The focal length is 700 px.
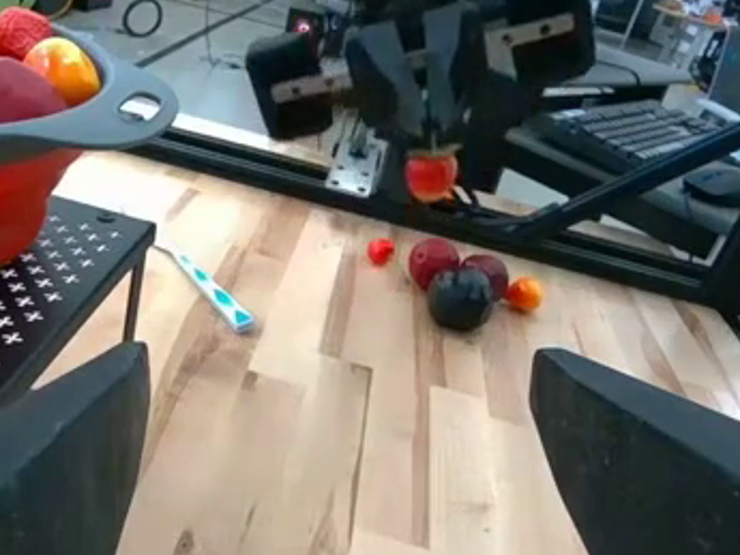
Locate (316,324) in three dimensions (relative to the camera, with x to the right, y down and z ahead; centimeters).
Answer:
(-3.6, 3.0, 44.4)

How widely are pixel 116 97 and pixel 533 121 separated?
0.664 meters

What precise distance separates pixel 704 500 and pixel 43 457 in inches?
2.65

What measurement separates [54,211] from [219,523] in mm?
160

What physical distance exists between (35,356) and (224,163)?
37.1 centimetres

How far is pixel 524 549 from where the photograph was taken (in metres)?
0.351

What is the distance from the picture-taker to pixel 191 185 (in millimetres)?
541

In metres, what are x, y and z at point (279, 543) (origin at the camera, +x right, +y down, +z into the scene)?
(-0.041, 0.119, 0.312)

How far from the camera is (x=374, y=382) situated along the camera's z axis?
1.361 ft

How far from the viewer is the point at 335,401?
1.294 feet

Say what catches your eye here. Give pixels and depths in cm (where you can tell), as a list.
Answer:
- small knife [213,292]: 43.8 cm
- small red fruit [430,174]

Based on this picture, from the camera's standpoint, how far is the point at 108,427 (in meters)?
0.084

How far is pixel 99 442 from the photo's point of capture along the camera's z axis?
81 millimetres

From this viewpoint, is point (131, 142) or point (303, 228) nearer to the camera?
point (131, 142)

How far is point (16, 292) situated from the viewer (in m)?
0.246

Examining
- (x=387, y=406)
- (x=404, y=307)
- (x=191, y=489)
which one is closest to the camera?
(x=191, y=489)

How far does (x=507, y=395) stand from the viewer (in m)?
0.441

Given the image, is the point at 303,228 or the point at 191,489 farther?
the point at 303,228
